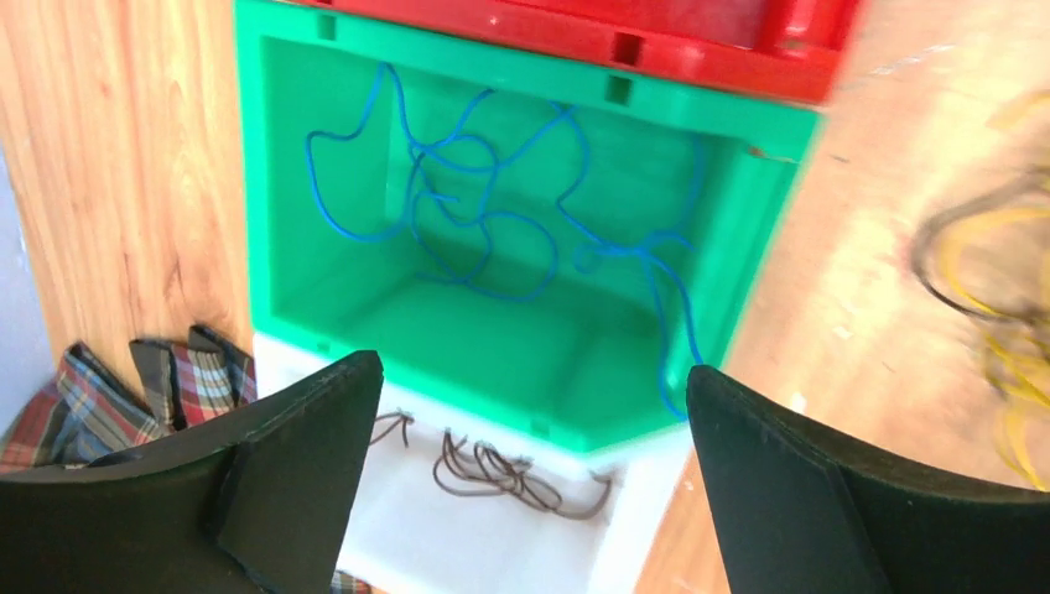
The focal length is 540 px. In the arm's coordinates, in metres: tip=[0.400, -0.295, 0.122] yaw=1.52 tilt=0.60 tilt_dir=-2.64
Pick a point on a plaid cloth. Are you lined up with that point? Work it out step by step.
Plaid cloth: pixel (82, 421)
Spot straight below the gripper: (612, 269)
Gap right in the image ≈ -0.395 m
Gap up in the image ≈ -0.164 m
Image right, in the arm's axes = (cos(yaw), sin(yaw)) = (cos(1.52), sin(1.52)) = (0.051, 0.999)
Image up, in the arm's axes = (-sin(yaw), cos(yaw)) = (-0.999, 0.051)
Move = gap right × image right + gap up × image up = -0.395 × (0.051, 0.999) + (-0.164) × (-0.999, 0.051) = (0.144, -0.403) m
Goal = tip + move = (0.400, -0.295) + (0.144, -0.403) = (0.544, -0.698) m
Distance to move = √(0.144² + (-0.403)²) = 0.428 m
Lined up (within 0.02 m)? 0.428 ≥ 0.02, so no
